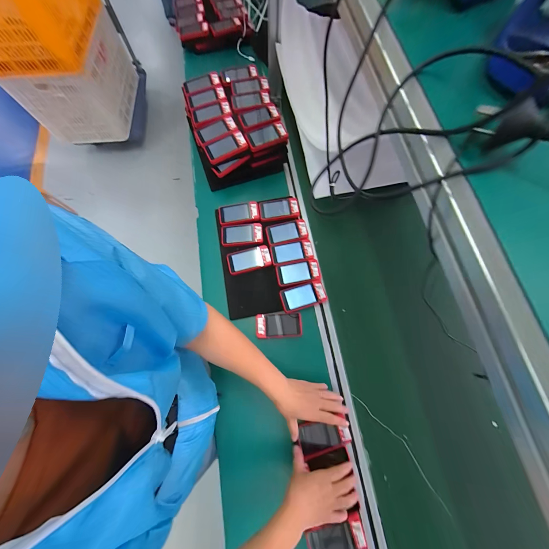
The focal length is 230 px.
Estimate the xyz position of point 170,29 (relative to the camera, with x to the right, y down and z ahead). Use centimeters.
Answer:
(-85.6, -202.0, 191.9)

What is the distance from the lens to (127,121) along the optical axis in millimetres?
1553

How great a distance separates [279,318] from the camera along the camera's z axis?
628 mm

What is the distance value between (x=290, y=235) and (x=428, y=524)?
3.423ft

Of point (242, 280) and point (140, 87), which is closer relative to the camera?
point (242, 280)

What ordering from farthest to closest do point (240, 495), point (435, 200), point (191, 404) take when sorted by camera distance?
point (240, 495) > point (191, 404) > point (435, 200)

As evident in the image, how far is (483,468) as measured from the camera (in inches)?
29.94

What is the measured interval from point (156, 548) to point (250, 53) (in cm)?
138.7

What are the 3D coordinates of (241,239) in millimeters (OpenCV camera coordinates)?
(-96, -104, 687)

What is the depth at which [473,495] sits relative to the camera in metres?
0.750

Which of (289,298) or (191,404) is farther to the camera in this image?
(289,298)

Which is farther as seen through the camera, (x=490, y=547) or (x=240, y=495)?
(x=490, y=547)

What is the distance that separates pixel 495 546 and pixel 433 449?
0.239 m

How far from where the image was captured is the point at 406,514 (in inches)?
31.68

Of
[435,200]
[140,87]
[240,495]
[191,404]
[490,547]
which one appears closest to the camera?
[435,200]

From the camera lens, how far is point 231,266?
657mm

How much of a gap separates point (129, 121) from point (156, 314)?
1.927m

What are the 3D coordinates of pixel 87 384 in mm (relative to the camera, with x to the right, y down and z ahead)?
(-122, 72, 152)

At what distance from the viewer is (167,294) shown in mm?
298

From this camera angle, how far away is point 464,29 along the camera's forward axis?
254mm

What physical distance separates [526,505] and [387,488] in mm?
387

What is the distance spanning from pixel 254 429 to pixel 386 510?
63.5cm

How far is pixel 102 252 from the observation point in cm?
22.3
